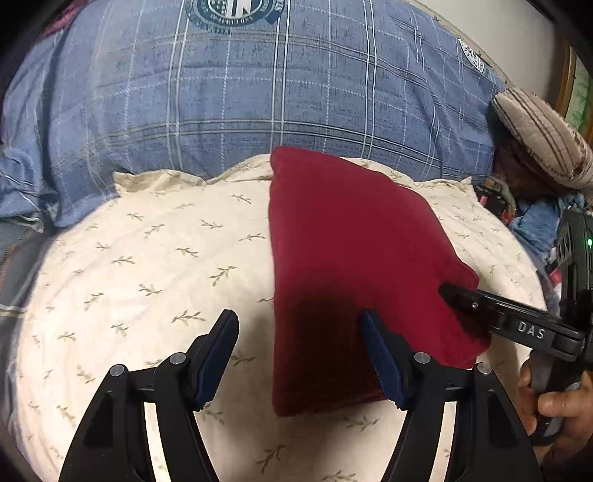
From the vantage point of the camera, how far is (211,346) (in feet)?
0.270

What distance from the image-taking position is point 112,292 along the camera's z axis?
0.161 metres

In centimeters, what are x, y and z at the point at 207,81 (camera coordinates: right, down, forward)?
(-12.8, -24.0, 23.7)

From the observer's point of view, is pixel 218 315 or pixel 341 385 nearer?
pixel 341 385

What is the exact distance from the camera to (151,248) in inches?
8.05

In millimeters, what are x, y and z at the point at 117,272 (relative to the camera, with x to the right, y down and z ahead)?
(-181, 19, 176)

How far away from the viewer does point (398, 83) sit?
302mm

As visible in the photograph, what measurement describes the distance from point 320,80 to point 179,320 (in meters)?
0.365

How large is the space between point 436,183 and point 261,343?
475 millimetres

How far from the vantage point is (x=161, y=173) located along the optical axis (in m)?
0.274

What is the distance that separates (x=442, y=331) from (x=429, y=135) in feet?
1.306

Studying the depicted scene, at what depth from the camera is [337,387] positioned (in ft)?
0.365

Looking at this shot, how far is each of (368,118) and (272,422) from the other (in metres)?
0.417

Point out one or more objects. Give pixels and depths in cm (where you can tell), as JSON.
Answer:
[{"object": "blue plaid quilt", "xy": [259, 92], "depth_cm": 26.9}, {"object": "round teal-and-white crest badge", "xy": [237, 11]}, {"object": "striped beige-brown cushion", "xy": [537, 136]}]

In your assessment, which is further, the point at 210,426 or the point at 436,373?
the point at 210,426

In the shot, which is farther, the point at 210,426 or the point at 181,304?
the point at 181,304

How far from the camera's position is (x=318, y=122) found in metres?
0.312

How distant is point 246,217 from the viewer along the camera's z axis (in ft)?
0.832
